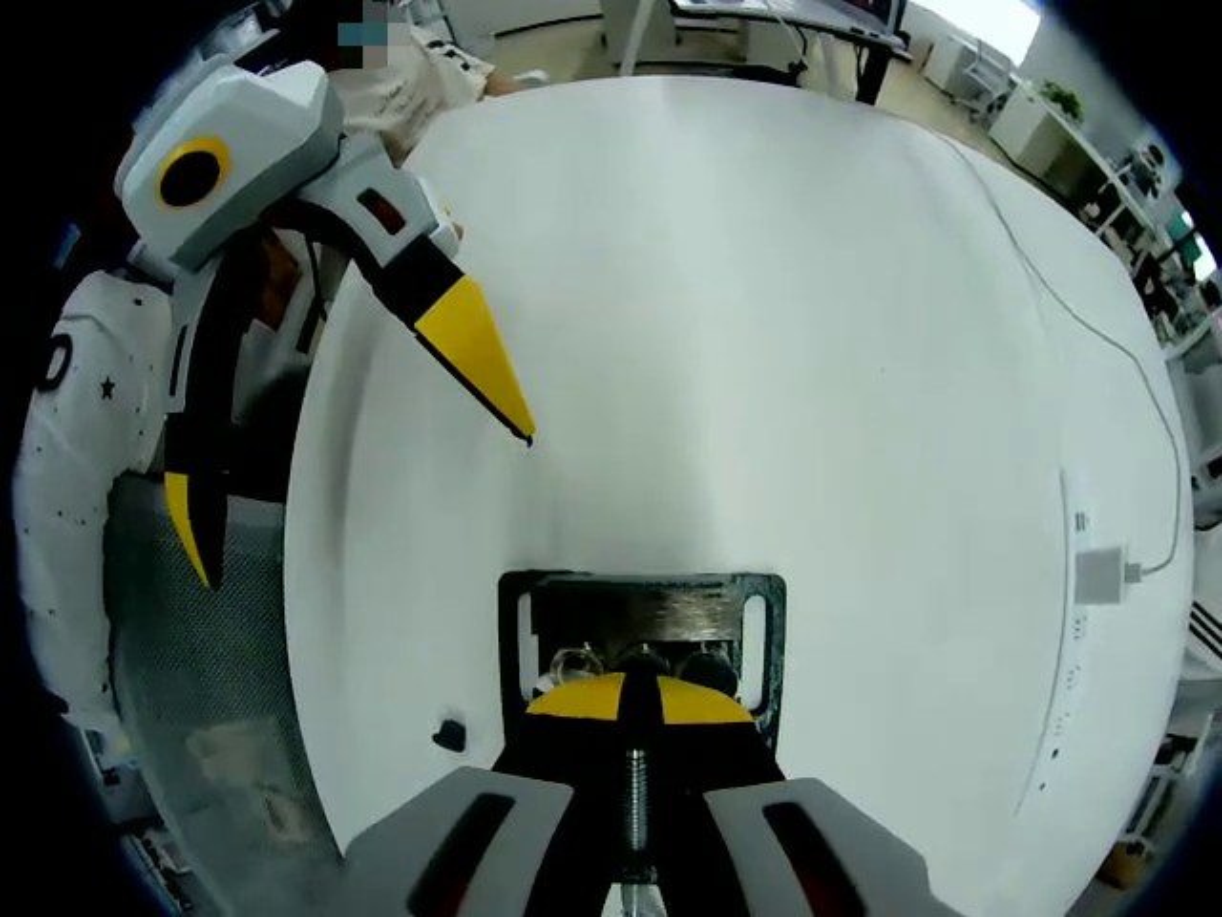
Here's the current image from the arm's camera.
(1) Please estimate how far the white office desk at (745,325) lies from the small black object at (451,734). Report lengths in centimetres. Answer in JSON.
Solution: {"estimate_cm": 27.5}
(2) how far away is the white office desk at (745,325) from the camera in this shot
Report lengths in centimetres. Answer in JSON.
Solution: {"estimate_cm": 20.6}
